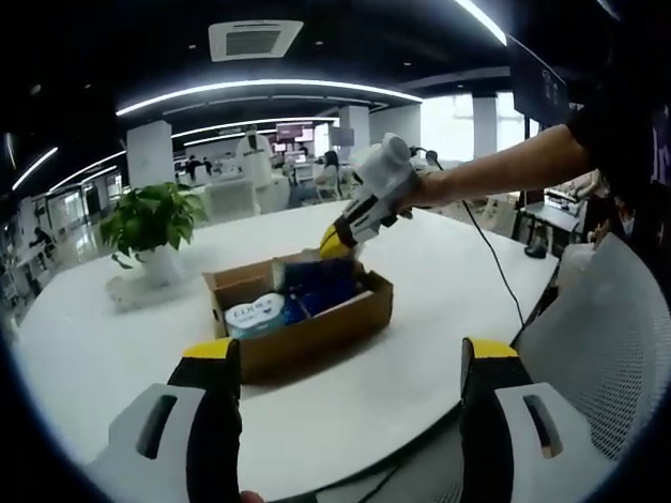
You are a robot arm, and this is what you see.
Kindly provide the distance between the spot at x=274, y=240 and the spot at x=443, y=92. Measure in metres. Roughly 6.079 metres.
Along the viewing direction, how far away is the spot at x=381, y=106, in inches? Roughly 234.3 inches.
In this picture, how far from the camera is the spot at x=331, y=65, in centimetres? Roughly 340.2 centimetres.
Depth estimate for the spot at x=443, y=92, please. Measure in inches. Roughly 168.5 inches.
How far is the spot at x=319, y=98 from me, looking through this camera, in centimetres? Roughly 519.0 centimetres.
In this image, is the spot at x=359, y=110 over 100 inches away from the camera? Yes.
